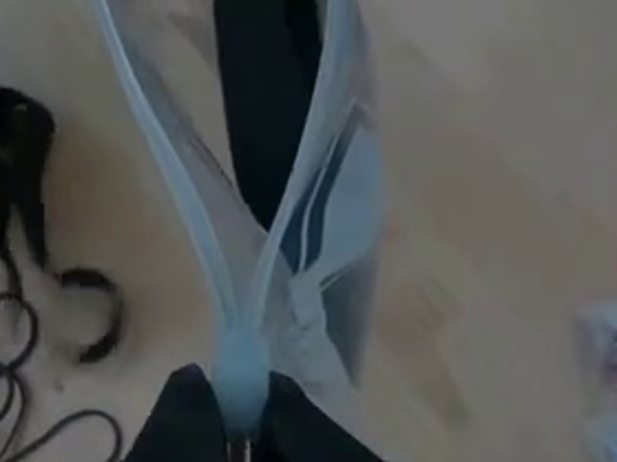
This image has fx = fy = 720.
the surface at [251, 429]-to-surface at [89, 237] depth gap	215 mm
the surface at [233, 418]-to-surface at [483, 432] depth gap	169 mm
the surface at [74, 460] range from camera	262 mm
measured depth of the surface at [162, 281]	288 mm
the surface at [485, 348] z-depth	266 mm
